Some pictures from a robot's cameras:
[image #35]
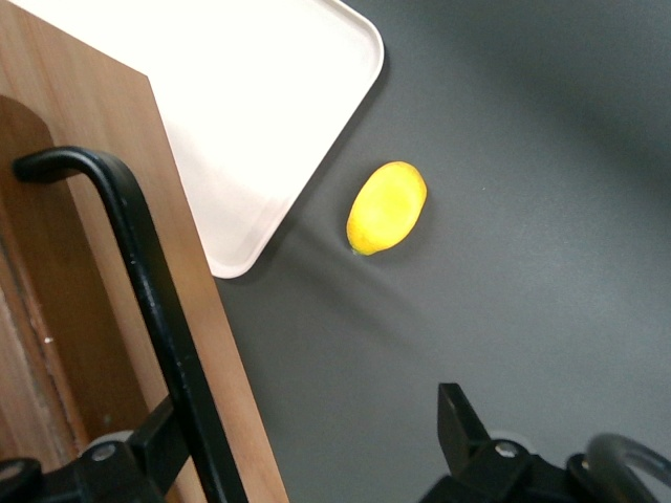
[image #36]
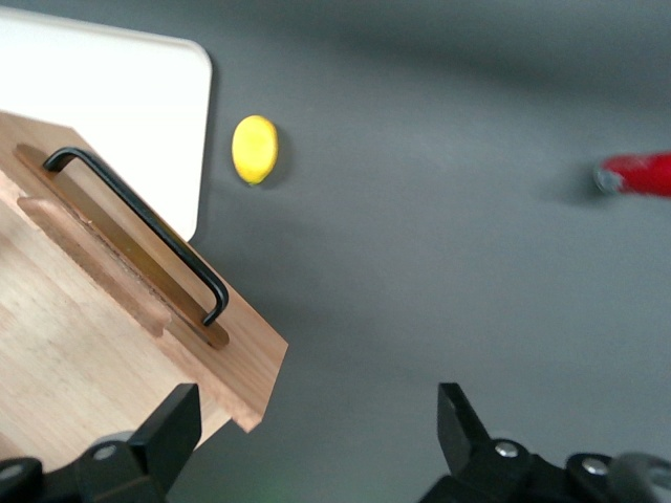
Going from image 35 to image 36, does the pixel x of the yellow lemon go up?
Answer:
no
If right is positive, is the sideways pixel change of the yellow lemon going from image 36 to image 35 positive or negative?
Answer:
positive
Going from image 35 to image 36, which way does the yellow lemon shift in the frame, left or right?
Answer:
left
